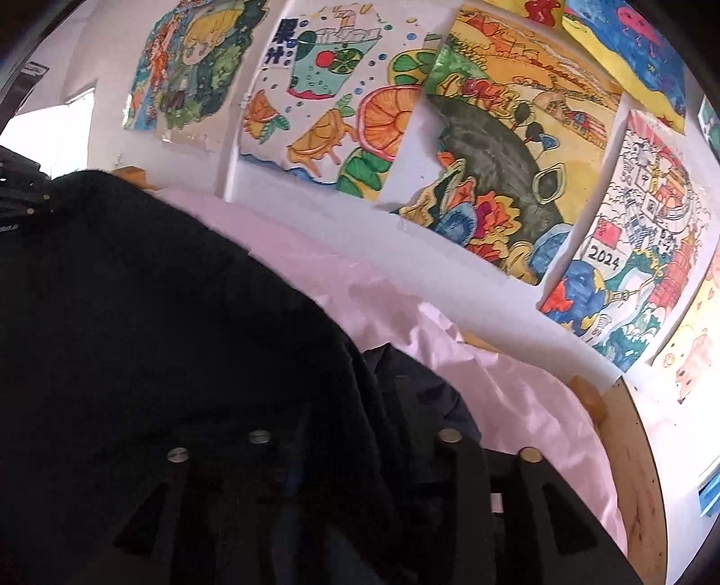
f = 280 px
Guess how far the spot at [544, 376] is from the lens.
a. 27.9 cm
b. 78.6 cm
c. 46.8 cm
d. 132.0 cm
a. 27.9 cm
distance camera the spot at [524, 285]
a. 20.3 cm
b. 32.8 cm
b. 32.8 cm
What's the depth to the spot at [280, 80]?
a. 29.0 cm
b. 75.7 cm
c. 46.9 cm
a. 29.0 cm
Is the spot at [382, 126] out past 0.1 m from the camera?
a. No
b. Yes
b. Yes
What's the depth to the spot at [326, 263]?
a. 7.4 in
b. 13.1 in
b. 13.1 in
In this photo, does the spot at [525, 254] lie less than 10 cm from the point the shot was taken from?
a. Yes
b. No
b. No
